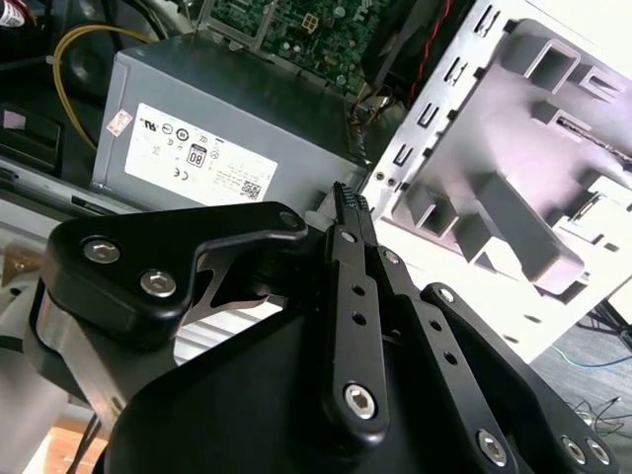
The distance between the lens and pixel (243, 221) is 10.4 cm.
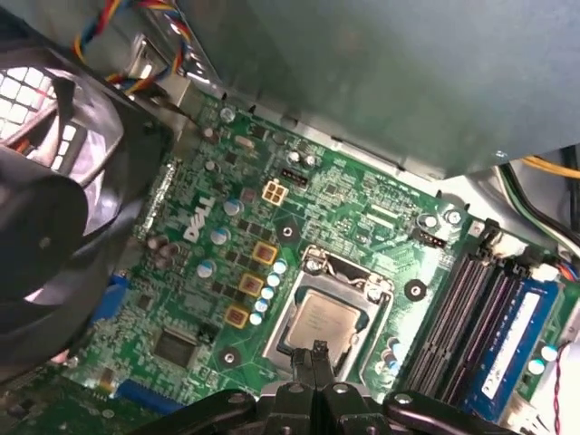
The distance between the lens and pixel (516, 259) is 17.9 cm.
